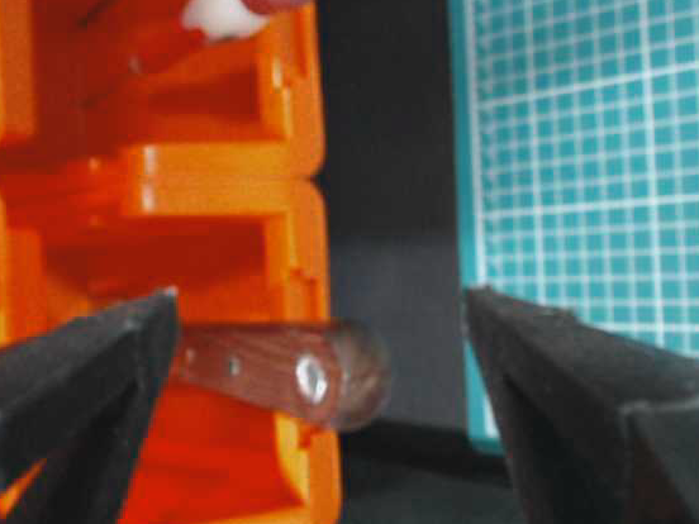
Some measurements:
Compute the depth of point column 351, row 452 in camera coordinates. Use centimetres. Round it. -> Approximately 42 cm.
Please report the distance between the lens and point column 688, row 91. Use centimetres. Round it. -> It's 31 cm away.
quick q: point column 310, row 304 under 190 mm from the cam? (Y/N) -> N.
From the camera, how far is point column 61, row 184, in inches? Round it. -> Approximately 10 in.
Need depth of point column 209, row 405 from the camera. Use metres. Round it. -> I'd estimate 0.30 m.
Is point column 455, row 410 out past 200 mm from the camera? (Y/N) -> Y.
